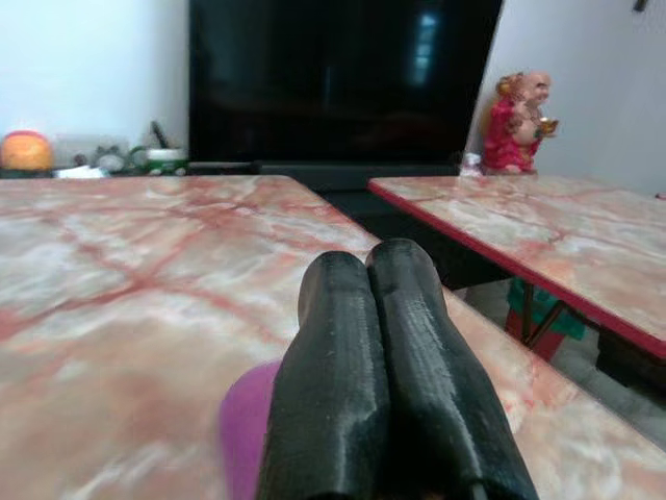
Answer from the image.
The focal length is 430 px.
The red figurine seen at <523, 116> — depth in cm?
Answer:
Maybe 160.0 centimetres.
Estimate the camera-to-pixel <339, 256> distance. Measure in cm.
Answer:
Roughly 9.6 centimetres from the viewpoint.
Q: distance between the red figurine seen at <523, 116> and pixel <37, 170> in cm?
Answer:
Best guess: 157.7 centimetres.
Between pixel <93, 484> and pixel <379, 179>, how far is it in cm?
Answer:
I get 75.5 centimetres.
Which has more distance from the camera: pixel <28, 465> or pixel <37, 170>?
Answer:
Pixel <37, 170> sits farther back.
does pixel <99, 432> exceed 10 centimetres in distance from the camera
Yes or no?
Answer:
yes
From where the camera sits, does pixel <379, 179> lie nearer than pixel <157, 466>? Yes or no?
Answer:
no
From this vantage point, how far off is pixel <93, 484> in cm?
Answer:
21.8 centimetres, roughly.
